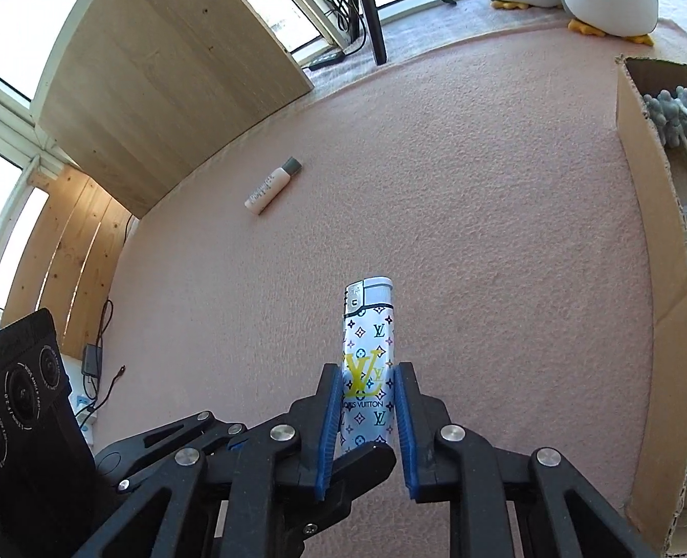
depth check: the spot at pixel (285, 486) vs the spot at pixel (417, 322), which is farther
The spot at pixel (417, 322).
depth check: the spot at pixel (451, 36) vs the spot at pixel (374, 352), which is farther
The spot at pixel (451, 36).
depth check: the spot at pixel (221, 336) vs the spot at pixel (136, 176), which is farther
The spot at pixel (136, 176).
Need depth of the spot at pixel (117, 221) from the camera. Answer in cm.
67.6 centimetres.
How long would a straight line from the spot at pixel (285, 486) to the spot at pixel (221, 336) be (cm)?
24.7 centimetres.
